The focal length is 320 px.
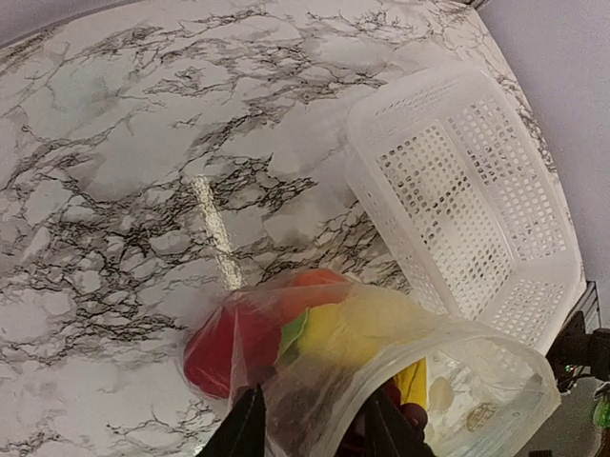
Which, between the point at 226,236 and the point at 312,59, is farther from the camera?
the point at 312,59

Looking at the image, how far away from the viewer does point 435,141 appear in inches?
16.22

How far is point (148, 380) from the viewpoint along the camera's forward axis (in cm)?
25.9

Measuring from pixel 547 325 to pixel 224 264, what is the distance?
0.39 meters

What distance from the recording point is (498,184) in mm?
406

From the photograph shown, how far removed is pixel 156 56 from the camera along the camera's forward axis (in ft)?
1.00

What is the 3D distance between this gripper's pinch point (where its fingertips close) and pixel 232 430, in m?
0.03

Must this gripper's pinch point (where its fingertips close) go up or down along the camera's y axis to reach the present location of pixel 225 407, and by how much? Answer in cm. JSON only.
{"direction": "down", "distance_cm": 11.7}

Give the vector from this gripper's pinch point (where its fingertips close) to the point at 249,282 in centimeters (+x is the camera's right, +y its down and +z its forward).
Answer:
(-6.1, -0.7, 21.4)

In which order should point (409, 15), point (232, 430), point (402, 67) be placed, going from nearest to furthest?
point (232, 430) → point (402, 67) → point (409, 15)

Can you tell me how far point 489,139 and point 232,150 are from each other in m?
0.34

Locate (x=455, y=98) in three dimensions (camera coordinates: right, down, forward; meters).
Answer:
(0.195, -0.185, 0.379)

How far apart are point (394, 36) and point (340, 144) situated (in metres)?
0.24

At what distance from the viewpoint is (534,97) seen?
1.807 ft

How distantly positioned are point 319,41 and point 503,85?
1.338 feet

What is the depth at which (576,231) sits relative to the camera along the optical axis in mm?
554

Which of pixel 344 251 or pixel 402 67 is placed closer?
pixel 344 251

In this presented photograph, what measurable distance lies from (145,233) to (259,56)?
24.6 cm

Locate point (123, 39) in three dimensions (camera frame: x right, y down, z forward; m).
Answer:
(-0.227, -0.237, 0.294)

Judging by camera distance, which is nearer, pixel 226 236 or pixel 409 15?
pixel 226 236

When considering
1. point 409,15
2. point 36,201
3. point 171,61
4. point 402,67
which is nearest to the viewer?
point 36,201

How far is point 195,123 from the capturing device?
312 millimetres

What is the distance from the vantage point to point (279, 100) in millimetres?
348

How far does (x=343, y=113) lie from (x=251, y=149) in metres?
0.13

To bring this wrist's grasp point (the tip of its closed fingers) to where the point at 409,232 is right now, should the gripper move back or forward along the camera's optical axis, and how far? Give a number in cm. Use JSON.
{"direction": "forward", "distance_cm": 15.7}

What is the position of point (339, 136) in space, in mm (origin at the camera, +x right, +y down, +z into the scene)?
(34, -116, 366)

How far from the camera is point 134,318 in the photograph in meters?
0.27
